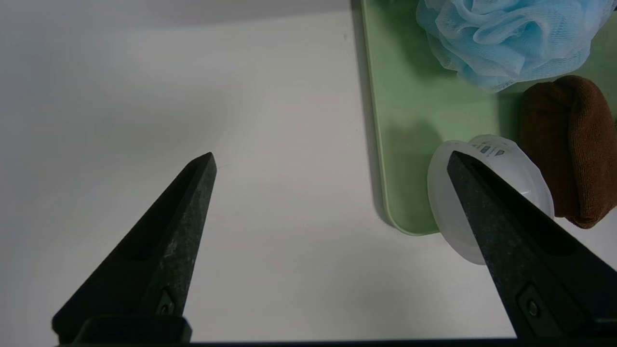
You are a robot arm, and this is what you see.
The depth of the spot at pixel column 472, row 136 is 0.323 m.
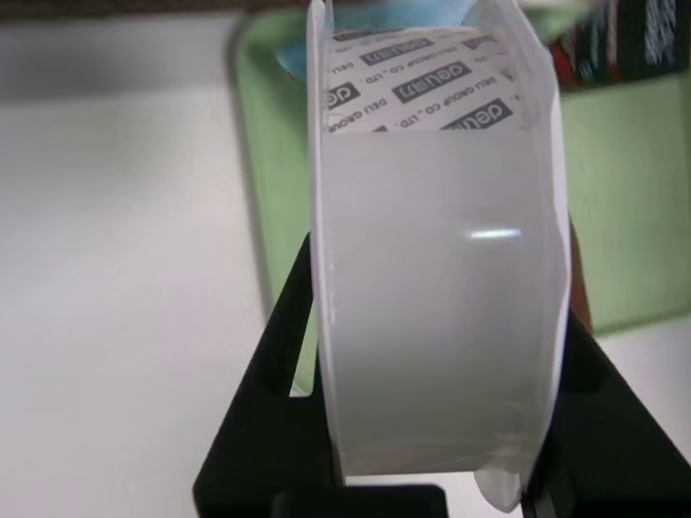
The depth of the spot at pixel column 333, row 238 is 0.072 m.
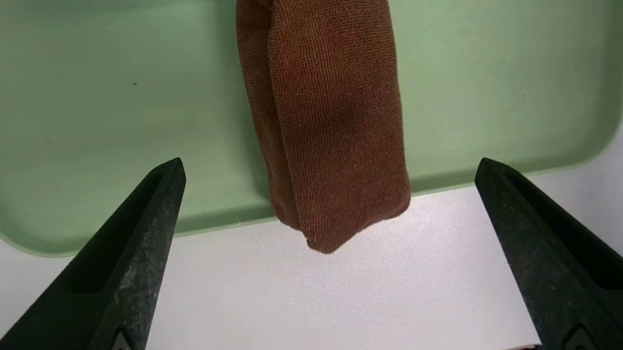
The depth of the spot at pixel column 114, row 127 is 0.219 m.
